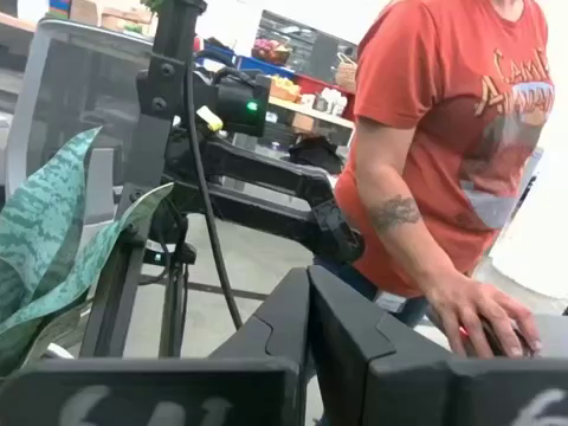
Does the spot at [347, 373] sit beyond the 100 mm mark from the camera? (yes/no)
no
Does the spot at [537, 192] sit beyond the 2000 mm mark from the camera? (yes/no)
yes
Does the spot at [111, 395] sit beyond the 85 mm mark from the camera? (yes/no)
no
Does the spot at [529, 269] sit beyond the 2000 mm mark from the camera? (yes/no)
yes
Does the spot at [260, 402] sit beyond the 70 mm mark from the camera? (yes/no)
no
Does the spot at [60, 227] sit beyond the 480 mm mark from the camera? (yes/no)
no
